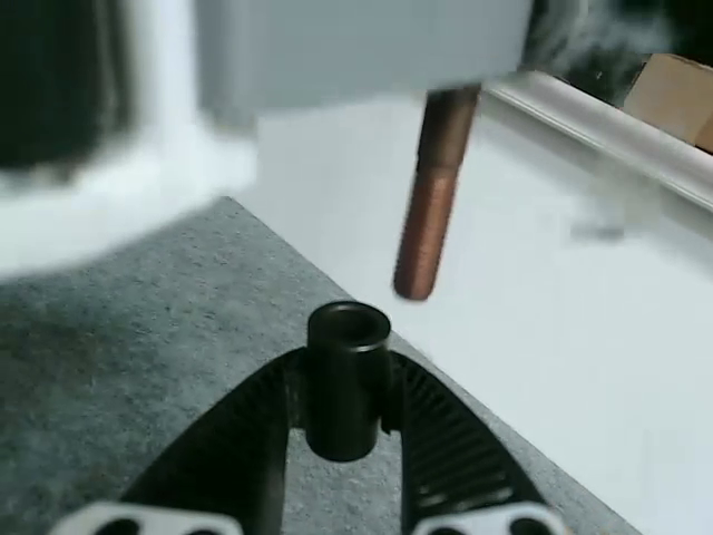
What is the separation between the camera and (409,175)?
1.651 feet

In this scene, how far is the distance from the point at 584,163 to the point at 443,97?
37.7cm

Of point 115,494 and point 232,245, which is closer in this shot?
point 115,494

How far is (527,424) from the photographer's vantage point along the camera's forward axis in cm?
45.4

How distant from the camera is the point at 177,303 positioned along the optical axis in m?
0.358

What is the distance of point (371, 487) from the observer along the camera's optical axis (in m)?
0.294

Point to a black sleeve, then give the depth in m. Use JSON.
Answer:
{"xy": [348, 380], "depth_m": 0.113}

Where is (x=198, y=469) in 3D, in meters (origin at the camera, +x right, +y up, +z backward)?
(-0.028, -0.033, -0.083)

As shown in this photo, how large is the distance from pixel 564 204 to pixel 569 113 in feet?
0.247

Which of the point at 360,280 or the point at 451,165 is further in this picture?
the point at 360,280

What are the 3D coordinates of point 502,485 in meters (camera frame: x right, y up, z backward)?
(0.022, -0.036, -0.083)

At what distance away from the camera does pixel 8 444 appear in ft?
0.673

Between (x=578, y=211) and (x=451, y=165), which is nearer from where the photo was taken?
(x=451, y=165)

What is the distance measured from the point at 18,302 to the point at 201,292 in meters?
0.127

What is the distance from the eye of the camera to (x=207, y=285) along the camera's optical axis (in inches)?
15.81

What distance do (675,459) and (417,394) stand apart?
1.283 ft

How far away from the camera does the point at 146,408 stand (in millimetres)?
259

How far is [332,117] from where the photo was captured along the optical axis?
549 millimetres
